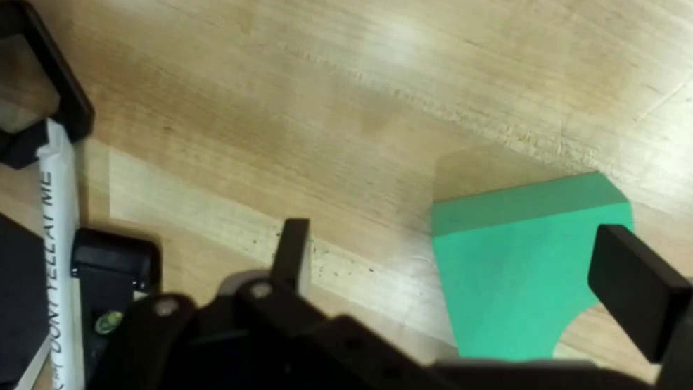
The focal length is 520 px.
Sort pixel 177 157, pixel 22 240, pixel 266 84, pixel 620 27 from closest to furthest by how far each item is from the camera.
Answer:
pixel 620 27 → pixel 266 84 → pixel 177 157 → pixel 22 240

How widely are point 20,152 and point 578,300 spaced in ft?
0.888

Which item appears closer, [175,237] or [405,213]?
[405,213]

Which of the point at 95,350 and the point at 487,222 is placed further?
the point at 95,350

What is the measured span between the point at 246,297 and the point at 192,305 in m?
0.011

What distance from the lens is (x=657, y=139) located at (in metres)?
0.213

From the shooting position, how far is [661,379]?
0.272 ft

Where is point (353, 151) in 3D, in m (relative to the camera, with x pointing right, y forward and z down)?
(0.003, 0.239, -0.020)

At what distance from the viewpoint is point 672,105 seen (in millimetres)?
207

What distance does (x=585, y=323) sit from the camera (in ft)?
0.818

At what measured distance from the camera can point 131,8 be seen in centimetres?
23.4

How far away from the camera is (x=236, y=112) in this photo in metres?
0.243

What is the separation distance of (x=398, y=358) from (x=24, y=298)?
27.6 centimetres

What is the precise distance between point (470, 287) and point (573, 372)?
12.1 centimetres

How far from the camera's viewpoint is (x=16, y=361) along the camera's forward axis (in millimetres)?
297

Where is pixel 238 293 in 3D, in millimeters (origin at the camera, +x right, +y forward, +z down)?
(-23, 112, 21)

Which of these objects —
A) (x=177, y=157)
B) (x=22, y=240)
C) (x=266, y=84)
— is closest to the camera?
(x=266, y=84)

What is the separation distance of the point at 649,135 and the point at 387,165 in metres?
0.112

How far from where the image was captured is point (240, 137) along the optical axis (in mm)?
247

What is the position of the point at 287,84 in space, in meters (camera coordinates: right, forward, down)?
(-0.027, 0.233, -0.050)

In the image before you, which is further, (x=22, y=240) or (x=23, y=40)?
(x=22, y=240)

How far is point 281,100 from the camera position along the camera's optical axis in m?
0.237

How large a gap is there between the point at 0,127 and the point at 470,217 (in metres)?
0.240
